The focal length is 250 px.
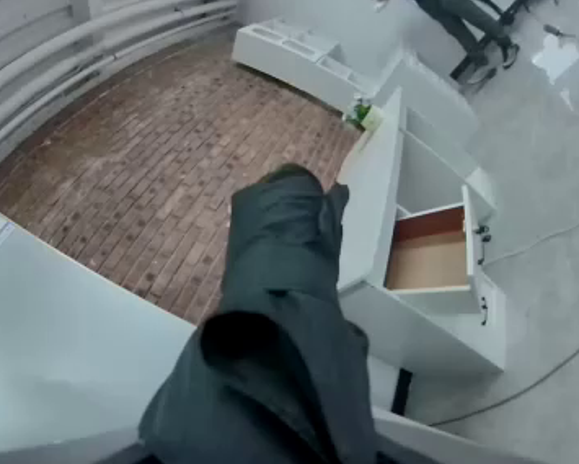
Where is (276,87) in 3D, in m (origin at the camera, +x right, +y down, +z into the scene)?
(-0.096, -1.236, 2.038)

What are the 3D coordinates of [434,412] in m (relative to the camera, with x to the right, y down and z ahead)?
(0.641, 0.725, 0.787)

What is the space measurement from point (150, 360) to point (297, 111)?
2.001 meters

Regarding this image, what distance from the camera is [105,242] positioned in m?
0.900

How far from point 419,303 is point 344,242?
0.293 metres

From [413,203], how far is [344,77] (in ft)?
3.942

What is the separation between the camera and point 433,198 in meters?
1.254

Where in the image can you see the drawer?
(434,257)

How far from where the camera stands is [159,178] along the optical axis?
1.163m

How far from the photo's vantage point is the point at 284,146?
163.0cm

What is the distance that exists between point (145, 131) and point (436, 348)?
1760 millimetres

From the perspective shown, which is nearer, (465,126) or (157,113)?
(157,113)

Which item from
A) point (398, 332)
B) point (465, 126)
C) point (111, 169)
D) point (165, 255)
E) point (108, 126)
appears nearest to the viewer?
point (398, 332)

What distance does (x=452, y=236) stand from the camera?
73.0cm

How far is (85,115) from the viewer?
122.7cm

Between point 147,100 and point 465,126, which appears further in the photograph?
point 465,126

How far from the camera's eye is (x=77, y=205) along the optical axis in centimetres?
93.4

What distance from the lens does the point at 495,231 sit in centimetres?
108.5

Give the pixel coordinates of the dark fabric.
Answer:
(278, 376)
